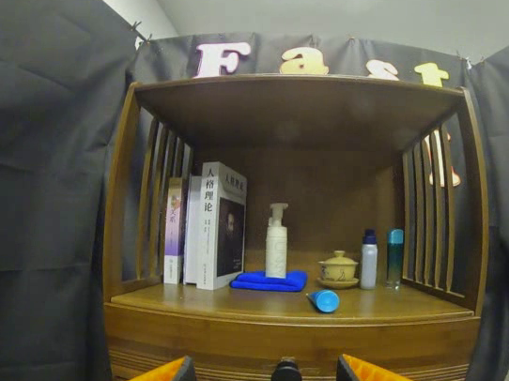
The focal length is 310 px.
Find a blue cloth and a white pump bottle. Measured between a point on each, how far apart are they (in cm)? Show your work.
Blue cloth: at (249, 281), depth ≈ 58.5 cm
White pump bottle: at (278, 234), depth ≈ 63.2 cm
Difference across the image ≈ 11.8 cm
Depth difference = 63.2 - 58.5 = 4.7 cm
Total distance = sqrt(difference across the image^2 + depth difference^2) = sqrt(11.8^2 + 4.7^2) = 12.7 cm
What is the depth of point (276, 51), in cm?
125.1
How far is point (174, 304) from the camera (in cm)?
41.2
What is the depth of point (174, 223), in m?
0.59
